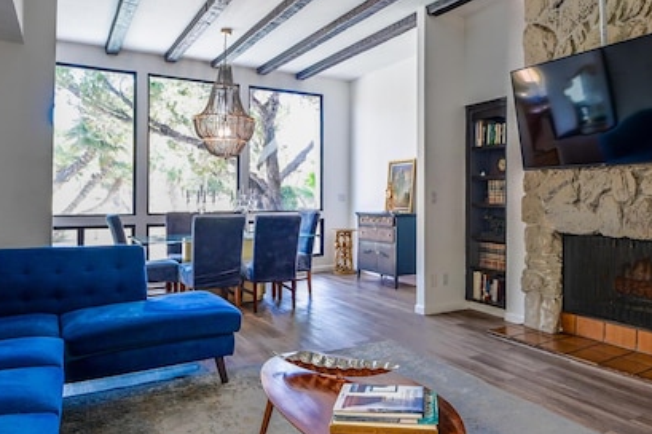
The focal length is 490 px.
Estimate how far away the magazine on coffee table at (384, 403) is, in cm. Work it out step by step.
Edge pixels: (336, 399), (424, 402)
True size ≈ 32.5 cm
Apparent size = √((424 - 336)² + (402 - 399)²) = 88 px
Distance = focal length × true size / apparent size = 490 × 32.5 / 88 = 181.0 cm
